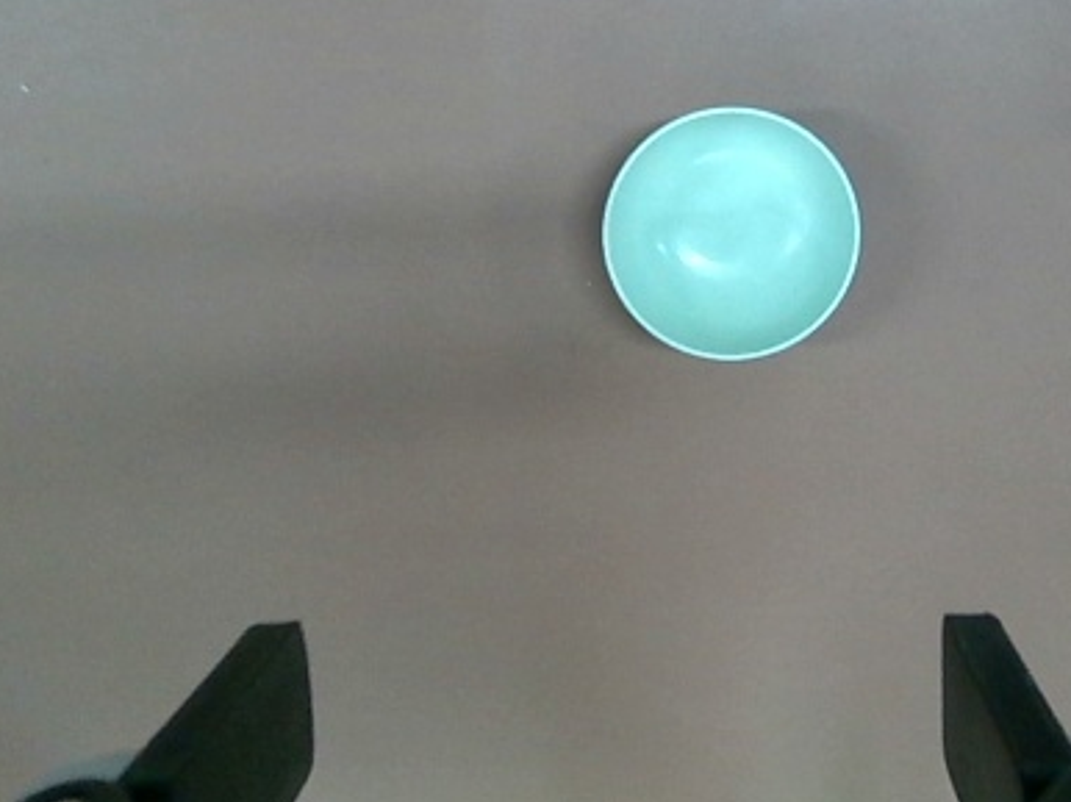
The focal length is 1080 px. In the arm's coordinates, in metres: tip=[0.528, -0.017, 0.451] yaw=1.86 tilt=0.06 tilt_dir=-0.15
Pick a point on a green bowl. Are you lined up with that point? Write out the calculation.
Green bowl: at (731, 212)
Going straight down, the gripper lands at: (691, 214)
Offset right in the picture ≈ 0.022 m
Offset up in the picture ≈ 0.002 m
Picture right, in the arm's axes = (cos(yaw), sin(yaw)) = (cos(1.86), sin(1.86)) = (-0.285, 0.958)
Picture up, in the arm's axes = (-sin(yaw), cos(yaw)) = (-0.958, -0.285)
Move = offset right × picture right + offset up × picture up = 0.022 × (-0.285, 0.958) + 0.002 × (-0.958, -0.285) = (-0.008, 0.021) m
Target = tip + move = (0.528, -0.017) + (-0.008, 0.021) = (0.520, 0.004) m
Length of the move = √((-0.008)² + 0.021²) = 0.022 m
Lined up (within 0.02 m)? 0.022 ≥ 0.02, so no
